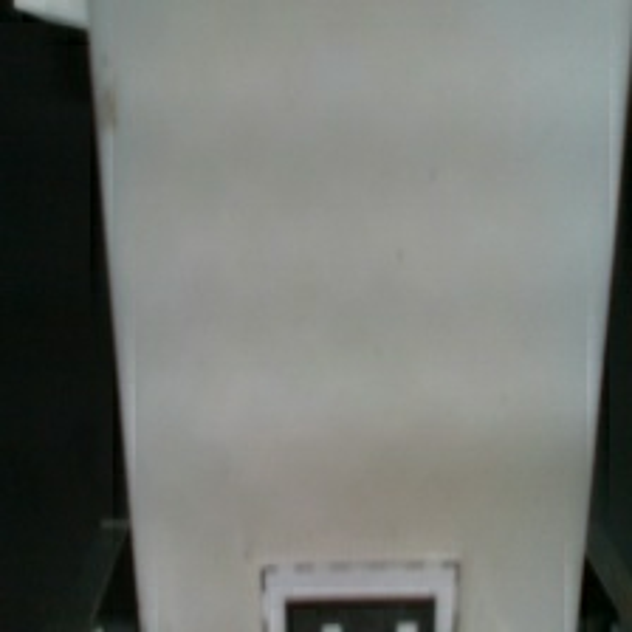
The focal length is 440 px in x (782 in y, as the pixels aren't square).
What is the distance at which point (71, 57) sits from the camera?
0.676ft

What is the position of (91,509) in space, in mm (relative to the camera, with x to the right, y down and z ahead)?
(-121, 59, 237)

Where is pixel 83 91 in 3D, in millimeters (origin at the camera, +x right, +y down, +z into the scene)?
(-111, -58, 209)

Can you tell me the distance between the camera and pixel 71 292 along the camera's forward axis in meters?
0.220

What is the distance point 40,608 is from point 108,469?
5.9cm

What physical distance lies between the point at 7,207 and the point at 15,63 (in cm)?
3.8

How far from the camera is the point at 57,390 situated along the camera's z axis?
226 millimetres

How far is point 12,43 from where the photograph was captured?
201 millimetres

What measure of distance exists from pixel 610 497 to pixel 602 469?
14 mm

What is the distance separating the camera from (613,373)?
10.55 inches

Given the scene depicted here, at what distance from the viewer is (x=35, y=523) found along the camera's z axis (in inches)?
9.21

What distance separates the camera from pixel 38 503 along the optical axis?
0.763 ft

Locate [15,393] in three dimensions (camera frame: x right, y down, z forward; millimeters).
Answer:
(-152, 23, 223)

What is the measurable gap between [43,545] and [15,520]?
16 mm

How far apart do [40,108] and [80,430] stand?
91mm

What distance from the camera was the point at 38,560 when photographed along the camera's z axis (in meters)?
0.237

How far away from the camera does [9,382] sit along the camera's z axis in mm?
222

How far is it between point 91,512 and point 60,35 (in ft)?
0.443
